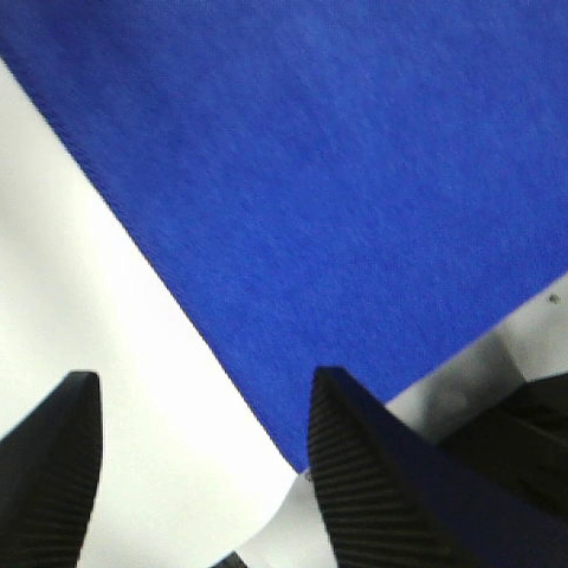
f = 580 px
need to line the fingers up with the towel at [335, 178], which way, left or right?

right

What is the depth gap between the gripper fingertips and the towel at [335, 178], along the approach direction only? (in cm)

Roughly 15.1 centimeters.

